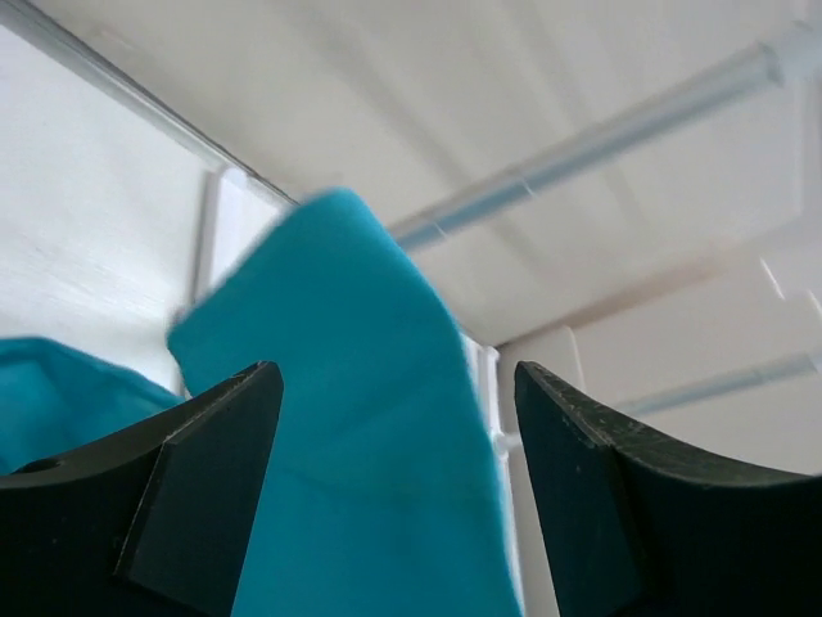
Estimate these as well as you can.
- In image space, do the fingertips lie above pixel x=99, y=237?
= no
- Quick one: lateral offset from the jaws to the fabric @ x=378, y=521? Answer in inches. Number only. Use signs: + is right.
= -0.3
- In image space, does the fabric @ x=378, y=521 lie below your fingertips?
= yes
